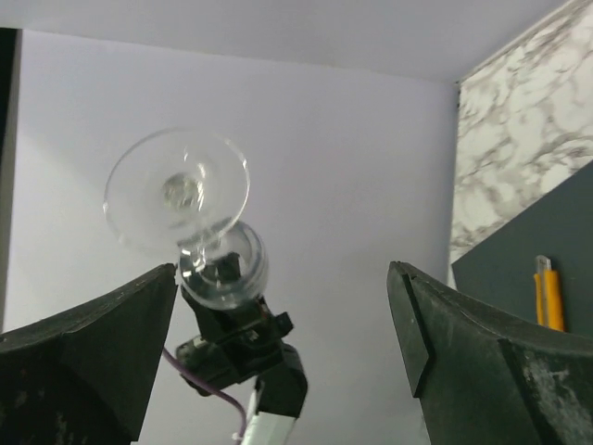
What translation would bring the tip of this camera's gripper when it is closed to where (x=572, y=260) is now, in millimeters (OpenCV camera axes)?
(346, 25, 298)

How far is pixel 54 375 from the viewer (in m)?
0.075

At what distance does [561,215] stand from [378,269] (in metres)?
0.408

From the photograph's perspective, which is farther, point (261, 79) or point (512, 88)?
point (261, 79)

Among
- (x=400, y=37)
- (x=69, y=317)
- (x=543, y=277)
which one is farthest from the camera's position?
(x=400, y=37)

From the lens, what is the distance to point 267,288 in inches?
31.08

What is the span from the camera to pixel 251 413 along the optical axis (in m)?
0.456

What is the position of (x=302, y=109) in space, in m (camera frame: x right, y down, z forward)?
(0.007, -0.255, 0.804)

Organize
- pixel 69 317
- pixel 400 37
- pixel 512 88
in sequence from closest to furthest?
pixel 69 317, pixel 512 88, pixel 400 37

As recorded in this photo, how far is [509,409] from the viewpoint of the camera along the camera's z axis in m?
0.067

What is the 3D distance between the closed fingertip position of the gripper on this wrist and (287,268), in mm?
651

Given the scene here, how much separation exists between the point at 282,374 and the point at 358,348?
0.426 m

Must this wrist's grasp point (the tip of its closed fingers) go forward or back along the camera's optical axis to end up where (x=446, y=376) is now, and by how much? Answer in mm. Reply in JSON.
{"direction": "back", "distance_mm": 52}

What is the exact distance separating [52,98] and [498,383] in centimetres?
90.3

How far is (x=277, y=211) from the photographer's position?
79.4 cm

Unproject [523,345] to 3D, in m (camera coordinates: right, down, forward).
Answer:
(0.040, 0.021, 0.064)

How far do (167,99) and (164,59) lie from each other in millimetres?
85

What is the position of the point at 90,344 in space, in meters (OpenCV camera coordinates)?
(-0.051, 0.029, 0.087)

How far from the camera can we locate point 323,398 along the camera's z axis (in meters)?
0.806

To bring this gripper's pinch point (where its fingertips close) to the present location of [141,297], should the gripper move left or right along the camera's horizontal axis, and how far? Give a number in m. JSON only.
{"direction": "left", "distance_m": 0.045}

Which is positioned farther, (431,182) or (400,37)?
(431,182)

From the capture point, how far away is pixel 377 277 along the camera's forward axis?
825 millimetres

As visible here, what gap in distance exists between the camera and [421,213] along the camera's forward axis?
0.841 meters

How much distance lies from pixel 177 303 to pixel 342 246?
37.5 cm

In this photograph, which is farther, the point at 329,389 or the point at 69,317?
the point at 329,389

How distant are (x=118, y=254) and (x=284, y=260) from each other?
34.7 centimetres

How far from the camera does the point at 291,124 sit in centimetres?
80.1
